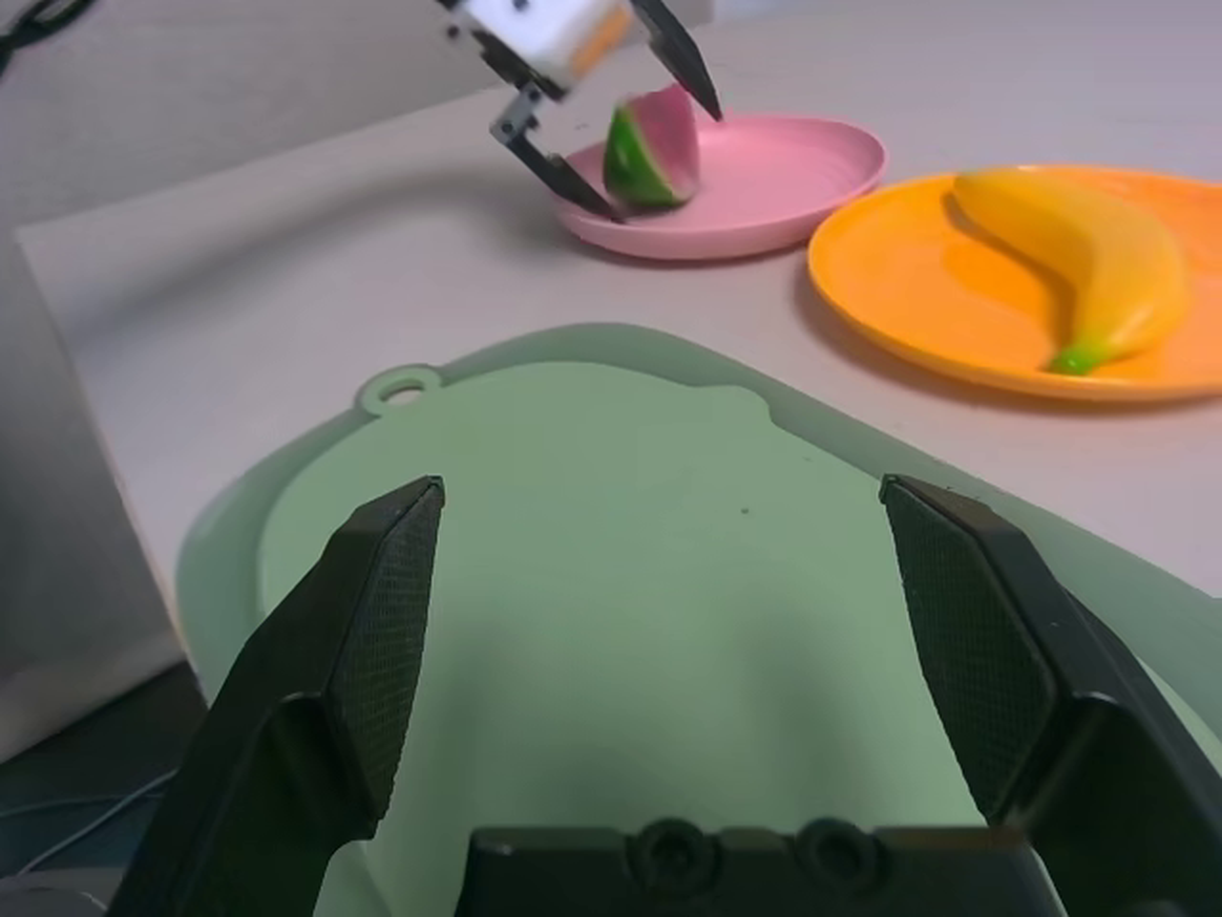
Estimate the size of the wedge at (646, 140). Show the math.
Real size ~ 6.1 cm
Opposite edges: (639, 93), (658, 208)
Size in pixels = sqrt((658 - 639)**2 + (208 - 93)**2) = 117 px
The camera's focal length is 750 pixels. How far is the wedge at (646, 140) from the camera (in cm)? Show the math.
Distance from the camera = focal length * real size / size in pixels = 750 * 6.1 / 117 = 39.1 cm
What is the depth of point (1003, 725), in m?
0.087
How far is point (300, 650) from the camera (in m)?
0.083
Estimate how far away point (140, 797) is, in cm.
94.3
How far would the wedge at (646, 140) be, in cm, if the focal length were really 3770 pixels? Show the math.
Distance from the camera = focal length * real size / size in pixels = 3770 * 6.1 / 117 = 196.6 cm
